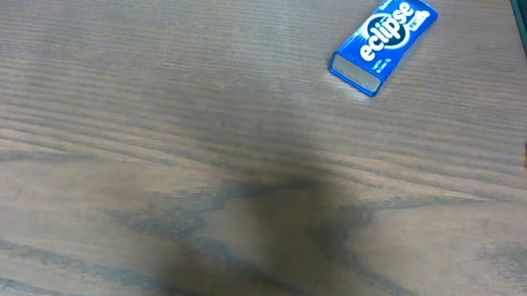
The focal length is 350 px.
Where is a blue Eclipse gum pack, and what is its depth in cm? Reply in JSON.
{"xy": [364, 61], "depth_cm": 22.6}
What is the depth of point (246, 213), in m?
0.211
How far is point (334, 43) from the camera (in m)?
0.259
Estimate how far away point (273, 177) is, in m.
0.219
